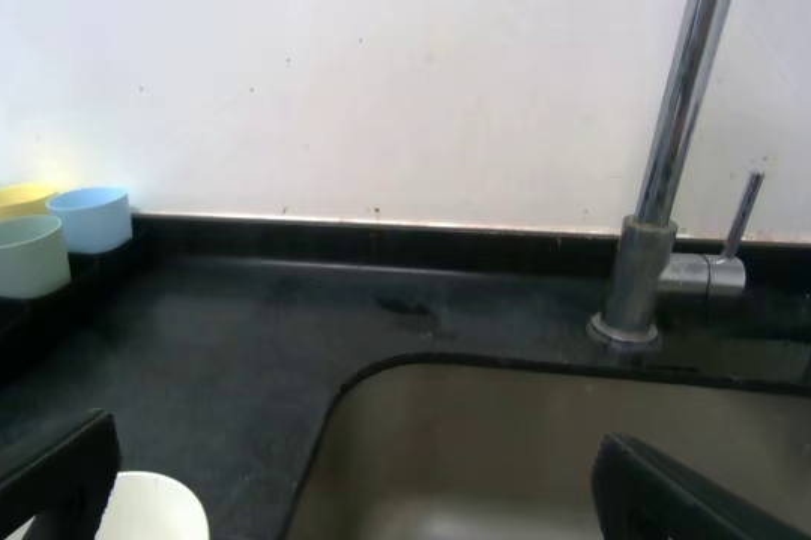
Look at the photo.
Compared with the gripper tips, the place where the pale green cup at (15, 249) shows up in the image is higher.
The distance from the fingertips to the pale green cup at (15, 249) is 41 cm.
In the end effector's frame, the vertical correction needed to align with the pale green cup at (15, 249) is 9 cm down.
